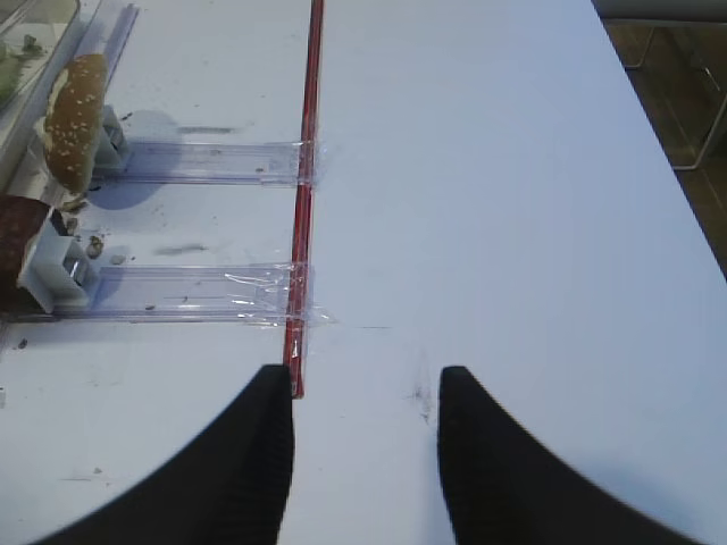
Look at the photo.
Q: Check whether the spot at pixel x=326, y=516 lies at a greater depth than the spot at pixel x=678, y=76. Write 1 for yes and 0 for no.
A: 0
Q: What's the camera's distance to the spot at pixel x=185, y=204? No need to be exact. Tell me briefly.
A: About 373 mm.
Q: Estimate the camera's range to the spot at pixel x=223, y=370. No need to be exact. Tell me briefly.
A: 305 mm, roughly.
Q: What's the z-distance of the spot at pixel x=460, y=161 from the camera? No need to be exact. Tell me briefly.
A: 407 mm from the camera.
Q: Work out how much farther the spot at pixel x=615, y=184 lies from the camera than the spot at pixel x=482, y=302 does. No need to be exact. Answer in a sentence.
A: It's 63 mm deeper.
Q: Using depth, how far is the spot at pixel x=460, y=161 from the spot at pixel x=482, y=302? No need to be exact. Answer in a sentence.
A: My estimate is 121 mm.
